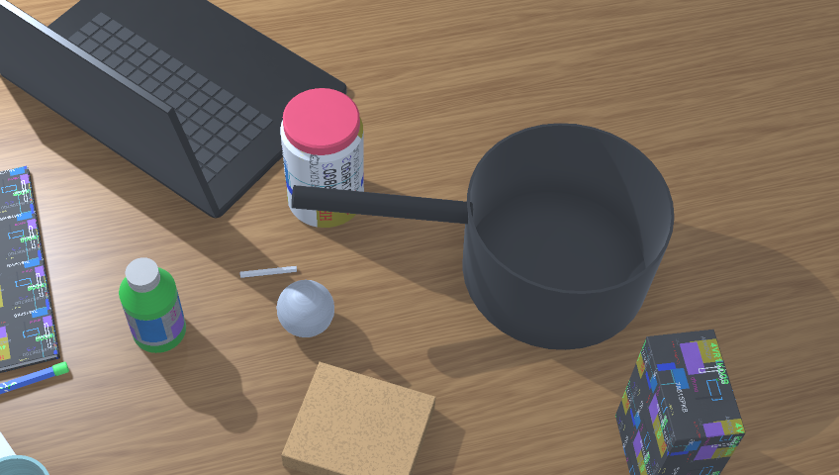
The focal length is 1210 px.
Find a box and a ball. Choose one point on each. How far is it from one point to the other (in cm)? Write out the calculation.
Box: pixel (357, 426), depth ≈ 112.2 cm
Ball: pixel (305, 308), depth ≈ 115.9 cm
Offset in the image plane ≈ 11.9 cm
Depth offset = 115.9 − 112.2 = 3.7 cm
Straight-line distance = √(offset in the image plane² + depth offset²) = √(11.9² + 3.7²) = 12.5 cm
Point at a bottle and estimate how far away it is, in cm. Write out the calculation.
Pixel: (151, 306)
Opposite edges: (124, 312), (178, 297)
Span in the image = √((178 − 124)² + (312 − 297)²) = 56 px
Real span ≈ 5.1 cm
Distance from the camera = focal length × real span / span in the image = 1210 × 5.1 / 56 = 110.2 cm
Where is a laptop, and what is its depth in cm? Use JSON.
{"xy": [180, 66], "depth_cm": 137.4}
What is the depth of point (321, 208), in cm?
113.0
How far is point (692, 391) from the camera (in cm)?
100.5
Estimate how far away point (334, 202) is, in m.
1.128
